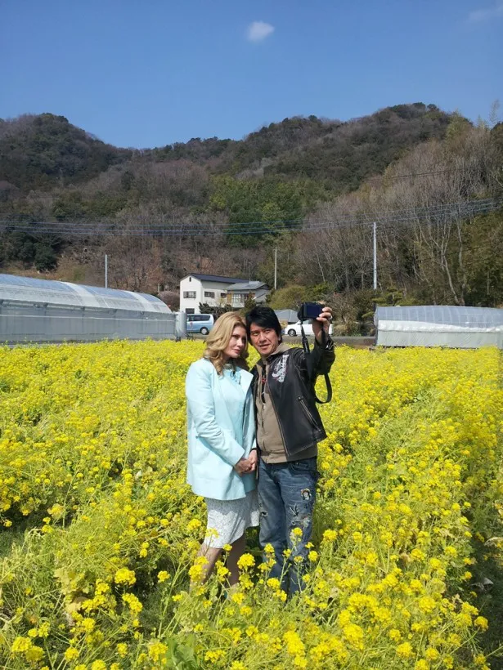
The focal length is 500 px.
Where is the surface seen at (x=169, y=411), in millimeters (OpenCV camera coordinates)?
(-915, 856, 5574)

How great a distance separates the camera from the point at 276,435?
246cm

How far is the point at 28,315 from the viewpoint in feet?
50.5

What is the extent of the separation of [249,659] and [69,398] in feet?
16.2

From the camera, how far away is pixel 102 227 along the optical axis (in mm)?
58781

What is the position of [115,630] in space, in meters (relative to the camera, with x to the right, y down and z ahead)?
(-0.63, 1.38, 2.33)

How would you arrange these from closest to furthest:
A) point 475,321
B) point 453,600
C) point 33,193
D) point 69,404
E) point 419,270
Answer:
point 453,600 → point 69,404 → point 475,321 → point 419,270 → point 33,193

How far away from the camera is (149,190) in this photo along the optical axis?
221ft

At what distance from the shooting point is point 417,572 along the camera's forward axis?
2557 millimetres

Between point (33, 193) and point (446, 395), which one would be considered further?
point (33, 193)

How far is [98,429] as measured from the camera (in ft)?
16.1

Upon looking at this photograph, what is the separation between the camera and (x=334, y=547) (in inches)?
121

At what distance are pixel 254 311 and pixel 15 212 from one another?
62.0 metres

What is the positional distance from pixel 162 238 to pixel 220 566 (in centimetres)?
5867

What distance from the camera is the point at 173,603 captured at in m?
2.76

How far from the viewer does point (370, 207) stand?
4028cm

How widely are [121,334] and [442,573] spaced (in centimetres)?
1951

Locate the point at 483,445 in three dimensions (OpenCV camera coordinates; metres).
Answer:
(2.01, 0.96, 4.31)

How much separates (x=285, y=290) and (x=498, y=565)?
39.8m

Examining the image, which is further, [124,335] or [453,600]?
[124,335]

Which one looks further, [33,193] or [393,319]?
[33,193]

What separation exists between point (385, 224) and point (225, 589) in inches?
1513

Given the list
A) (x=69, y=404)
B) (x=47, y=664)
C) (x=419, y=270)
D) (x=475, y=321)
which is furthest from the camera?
(x=419, y=270)
